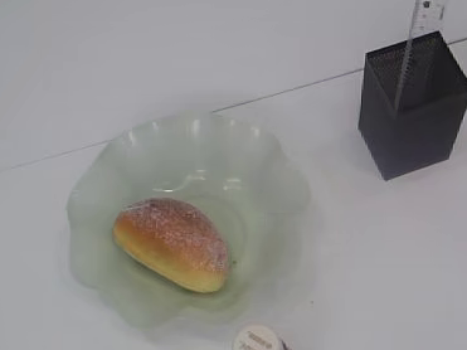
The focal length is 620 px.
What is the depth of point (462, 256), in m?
0.585
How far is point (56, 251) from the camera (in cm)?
60.6
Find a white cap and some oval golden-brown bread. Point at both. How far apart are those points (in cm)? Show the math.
White cap: at (258, 349), depth ≈ 38.5 cm
Oval golden-brown bread: at (169, 236), depth ≈ 53.3 cm
Gap in the image plane ≈ 11.3 cm
Depth gap = 53.3 - 38.5 = 14.8 cm
Straight-line distance = √(gap in the image plane² + depth gap²) = √(11.3² + 14.8²) = 18.6 cm
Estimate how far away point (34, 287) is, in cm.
59.1
